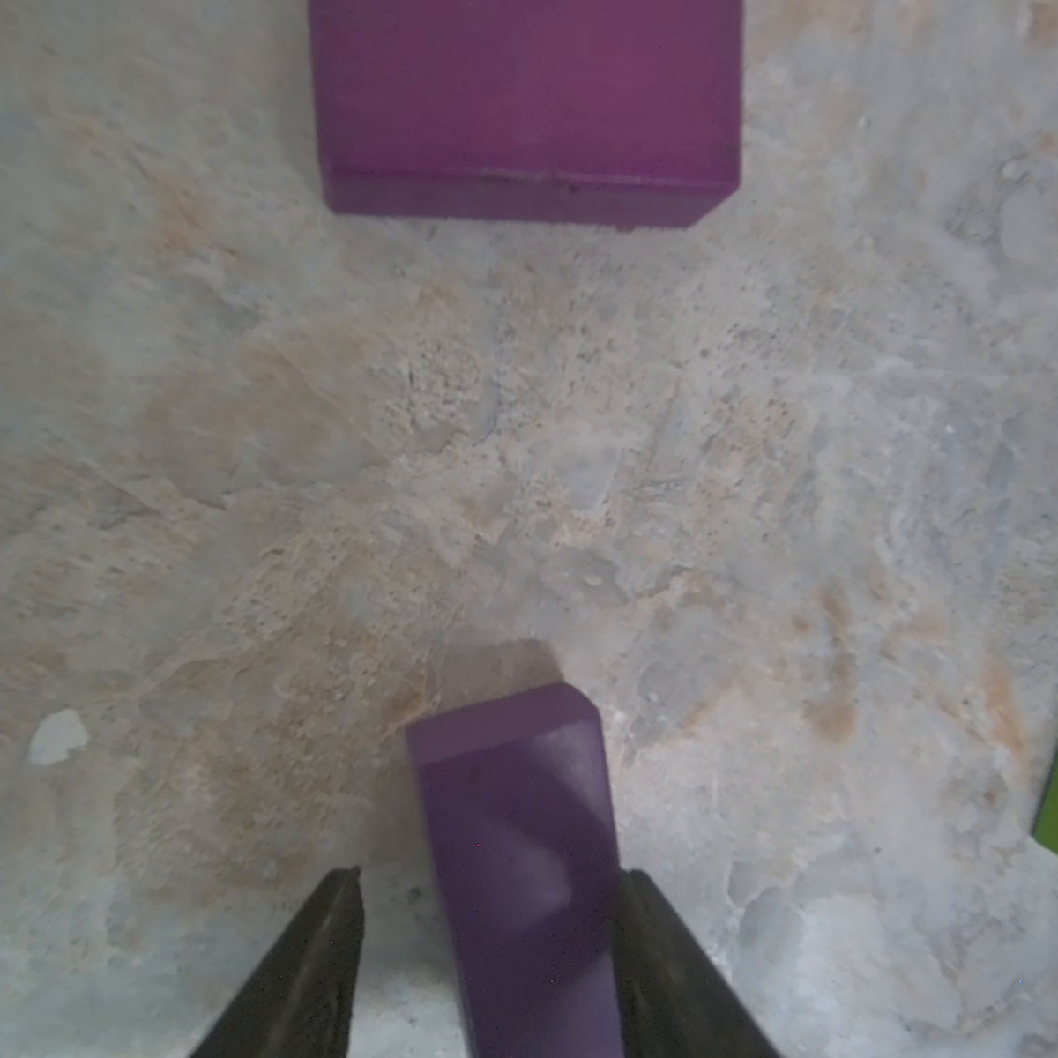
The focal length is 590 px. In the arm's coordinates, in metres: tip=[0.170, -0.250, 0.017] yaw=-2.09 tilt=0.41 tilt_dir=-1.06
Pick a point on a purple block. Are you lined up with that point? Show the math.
Purple block: pixel (509, 758)
Spot straight below the gripper: (489, 891)
Offset right in the image ≈ 0.001 m
Offset up in the image ≈ 0.024 m
Image right, in the arm's axes = (cos(yaw), sin(yaw)) = (cos(-2.09), sin(-2.09)) = (-0.496, -0.868)
Image up, in the arm's axes = (-sin(yaw), cos(yaw)) = (0.868, -0.496)
Move = offset right · image right + offset up · image up = 0.001 · (-0.496, -0.868) + 0.024 · (0.868, -0.496) = (0.020, -0.013) m
Target = tip + move = (0.170, -0.250) + (0.020, -0.013) = (0.190, -0.263) m
Distance to move = √(0.020² + (-0.013)²) = 0.024 m
Lined up (within 0.02 m)? 0.024 ≥ 0.02, so no
